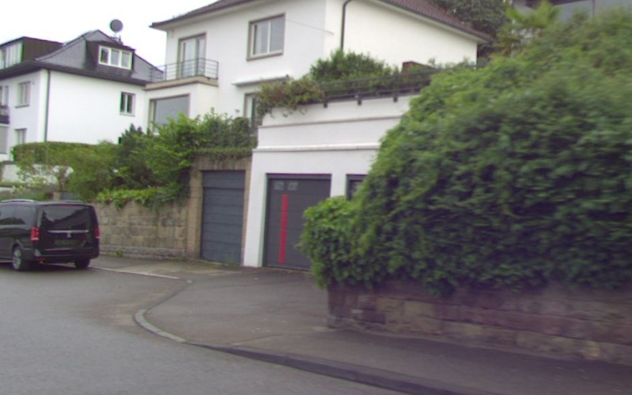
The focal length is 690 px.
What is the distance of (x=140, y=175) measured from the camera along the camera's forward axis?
2709cm

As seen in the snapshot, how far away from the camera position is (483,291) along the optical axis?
6.75 meters

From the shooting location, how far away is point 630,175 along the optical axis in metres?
5.28

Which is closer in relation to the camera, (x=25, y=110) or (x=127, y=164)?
(x=127, y=164)

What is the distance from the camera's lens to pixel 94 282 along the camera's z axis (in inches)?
682

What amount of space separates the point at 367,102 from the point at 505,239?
1044 cm

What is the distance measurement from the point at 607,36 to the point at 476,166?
352 cm

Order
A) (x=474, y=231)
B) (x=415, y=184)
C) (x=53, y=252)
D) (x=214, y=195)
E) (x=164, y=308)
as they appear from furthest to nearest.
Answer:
(x=214, y=195) → (x=53, y=252) → (x=164, y=308) → (x=415, y=184) → (x=474, y=231)

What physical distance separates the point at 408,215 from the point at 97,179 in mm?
23660

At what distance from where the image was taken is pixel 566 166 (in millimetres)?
5708

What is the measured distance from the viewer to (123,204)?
2519cm

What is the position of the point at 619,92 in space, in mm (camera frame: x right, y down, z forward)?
(2596, -876, 5561)

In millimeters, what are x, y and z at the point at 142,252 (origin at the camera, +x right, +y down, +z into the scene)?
(-5688, 1770, 24049)

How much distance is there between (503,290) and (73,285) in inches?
492

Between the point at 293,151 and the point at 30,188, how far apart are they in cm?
2272

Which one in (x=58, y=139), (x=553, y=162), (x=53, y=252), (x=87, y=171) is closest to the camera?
(x=553, y=162)

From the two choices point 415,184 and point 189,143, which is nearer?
point 415,184

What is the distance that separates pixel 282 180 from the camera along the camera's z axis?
18653 mm

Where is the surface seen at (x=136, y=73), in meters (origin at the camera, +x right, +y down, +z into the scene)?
(-13.22, -9.03, 54.02)

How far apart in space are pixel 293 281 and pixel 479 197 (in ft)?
34.1

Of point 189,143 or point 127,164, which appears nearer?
point 189,143

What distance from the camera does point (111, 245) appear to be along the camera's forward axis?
25936mm

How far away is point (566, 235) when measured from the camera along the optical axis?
5.89 m
